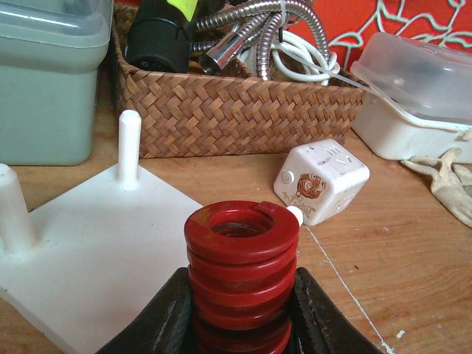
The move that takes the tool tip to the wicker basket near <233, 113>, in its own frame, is ten millimetres left, thirteen millimetres up and one hundred ninety millimetres forward.
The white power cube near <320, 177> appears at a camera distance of two hundred thirty-five millimetres.
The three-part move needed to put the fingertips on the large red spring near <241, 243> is zero millimetres left, thirty millimetres up and eighteen millimetres back.
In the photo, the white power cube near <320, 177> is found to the right of the gripper.
